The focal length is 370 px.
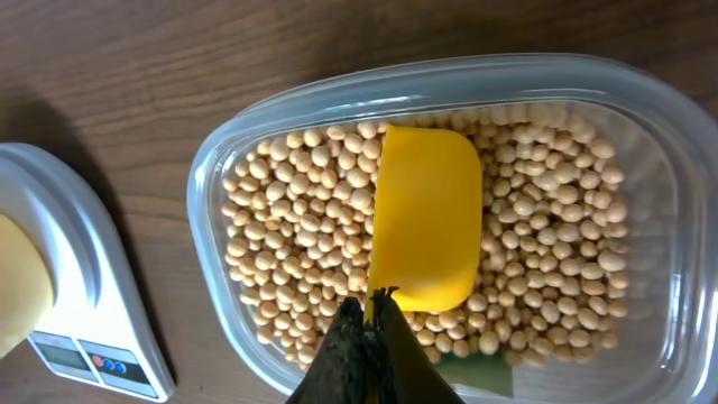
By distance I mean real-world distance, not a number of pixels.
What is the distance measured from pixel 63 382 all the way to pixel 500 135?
0.495 m

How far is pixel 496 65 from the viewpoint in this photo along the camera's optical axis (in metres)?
0.090

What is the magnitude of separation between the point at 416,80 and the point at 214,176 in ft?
0.257

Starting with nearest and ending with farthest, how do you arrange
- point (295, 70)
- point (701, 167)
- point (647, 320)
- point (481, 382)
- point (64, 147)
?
1. point (701, 167)
2. point (647, 320)
3. point (481, 382)
4. point (295, 70)
5. point (64, 147)

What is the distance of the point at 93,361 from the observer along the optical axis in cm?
31.0

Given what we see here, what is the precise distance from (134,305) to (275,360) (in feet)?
0.588

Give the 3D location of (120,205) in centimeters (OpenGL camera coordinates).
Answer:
(-16.9, -0.4, -25.9)

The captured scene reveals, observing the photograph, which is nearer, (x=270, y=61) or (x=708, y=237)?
(x=708, y=237)

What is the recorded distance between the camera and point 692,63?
0.128m

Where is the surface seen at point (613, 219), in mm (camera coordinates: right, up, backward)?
(82, -6, -115)

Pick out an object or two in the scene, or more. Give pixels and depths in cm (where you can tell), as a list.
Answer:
- green label (471, 370): 13.4 cm
- clear plastic container (208, 181)
- yellow scoop (426, 219): 10.6 cm

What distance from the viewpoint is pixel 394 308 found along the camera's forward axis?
89 millimetres

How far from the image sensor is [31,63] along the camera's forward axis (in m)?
0.245

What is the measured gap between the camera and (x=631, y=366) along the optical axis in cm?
10.9

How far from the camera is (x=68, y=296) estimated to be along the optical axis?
25.5 centimetres

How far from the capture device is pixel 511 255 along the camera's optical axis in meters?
0.130

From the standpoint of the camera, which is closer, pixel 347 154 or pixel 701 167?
pixel 701 167

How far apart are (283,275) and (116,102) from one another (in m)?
0.177
